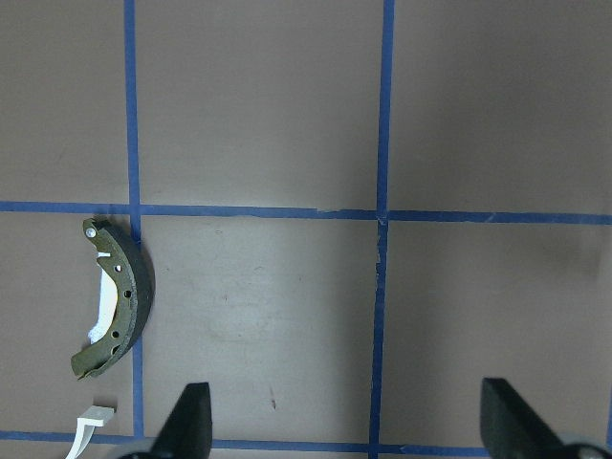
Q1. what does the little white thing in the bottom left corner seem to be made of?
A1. it seems to be made of plastic.

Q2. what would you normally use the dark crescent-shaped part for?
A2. it looks like a part that presses against a drum to slow down a wheel.

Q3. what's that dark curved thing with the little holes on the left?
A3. it looks like a brake shoe.

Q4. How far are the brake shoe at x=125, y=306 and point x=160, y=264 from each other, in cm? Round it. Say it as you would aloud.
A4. Five centimetres

